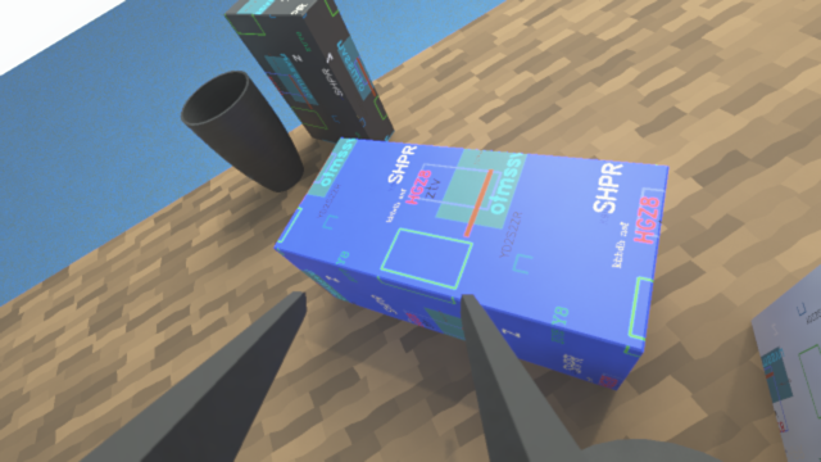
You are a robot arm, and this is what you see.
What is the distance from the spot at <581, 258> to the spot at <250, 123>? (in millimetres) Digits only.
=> 233
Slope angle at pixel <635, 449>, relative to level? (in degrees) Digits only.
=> 0
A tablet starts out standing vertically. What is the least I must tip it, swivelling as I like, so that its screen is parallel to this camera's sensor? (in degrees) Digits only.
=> 53
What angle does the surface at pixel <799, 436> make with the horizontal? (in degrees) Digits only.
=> 90
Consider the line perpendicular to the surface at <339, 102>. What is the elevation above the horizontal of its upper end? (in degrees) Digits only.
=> 0
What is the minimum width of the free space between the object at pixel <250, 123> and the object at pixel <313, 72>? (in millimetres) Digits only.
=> 17
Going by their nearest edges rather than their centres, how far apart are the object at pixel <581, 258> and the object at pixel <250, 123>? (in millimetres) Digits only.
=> 81
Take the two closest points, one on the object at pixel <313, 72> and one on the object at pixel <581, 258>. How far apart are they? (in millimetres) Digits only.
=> 52
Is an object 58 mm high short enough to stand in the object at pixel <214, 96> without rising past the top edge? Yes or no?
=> Yes.
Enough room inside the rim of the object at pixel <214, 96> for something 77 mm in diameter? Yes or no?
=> No.
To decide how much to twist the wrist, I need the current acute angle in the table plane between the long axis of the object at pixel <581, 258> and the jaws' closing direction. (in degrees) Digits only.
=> 23
